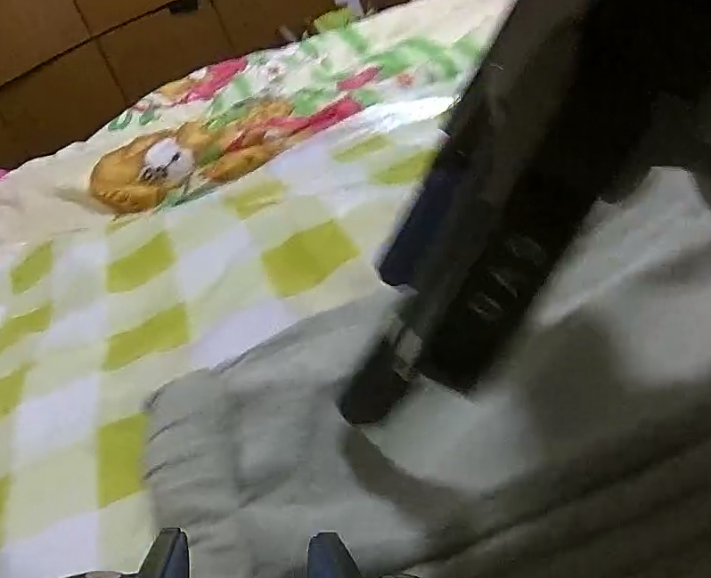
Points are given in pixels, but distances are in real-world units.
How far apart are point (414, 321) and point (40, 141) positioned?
227.3 cm

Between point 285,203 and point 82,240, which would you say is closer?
point 285,203

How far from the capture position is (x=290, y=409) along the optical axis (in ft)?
0.73

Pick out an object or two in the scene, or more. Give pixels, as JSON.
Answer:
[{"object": "folded grey-green pants", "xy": [641, 413]}]

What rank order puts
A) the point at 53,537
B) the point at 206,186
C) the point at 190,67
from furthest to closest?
the point at 190,67 > the point at 206,186 > the point at 53,537

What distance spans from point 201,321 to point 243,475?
0.621ft

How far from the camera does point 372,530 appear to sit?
0.16 m

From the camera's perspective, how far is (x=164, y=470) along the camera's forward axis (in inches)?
8.73

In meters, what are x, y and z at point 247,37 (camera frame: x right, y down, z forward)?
(-0.346, -0.887, 2.196)

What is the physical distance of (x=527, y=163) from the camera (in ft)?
0.42

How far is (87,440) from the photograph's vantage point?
0.990 ft

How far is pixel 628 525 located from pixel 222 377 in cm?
16.6

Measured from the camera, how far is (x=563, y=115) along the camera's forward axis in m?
0.12

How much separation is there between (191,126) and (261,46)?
5.141 ft

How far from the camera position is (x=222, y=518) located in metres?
0.19

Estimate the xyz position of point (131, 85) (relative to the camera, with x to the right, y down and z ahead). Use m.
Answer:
(-0.737, -0.718, 2.125)

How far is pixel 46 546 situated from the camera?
24.7 centimetres

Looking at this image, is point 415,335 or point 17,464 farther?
point 17,464
